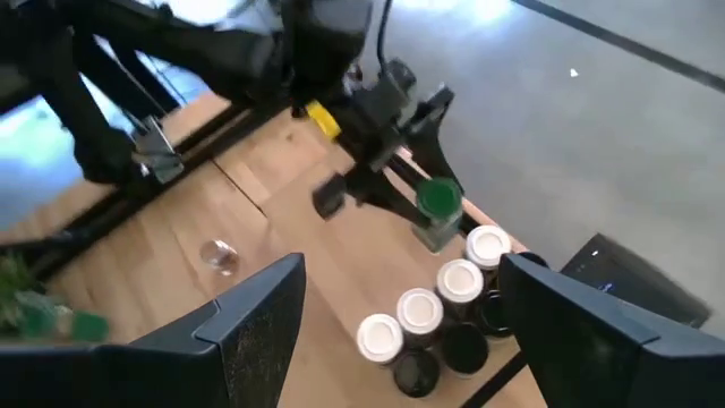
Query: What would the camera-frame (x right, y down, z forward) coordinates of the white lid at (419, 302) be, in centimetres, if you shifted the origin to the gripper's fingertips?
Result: [3.9, 7.7, 25.5]
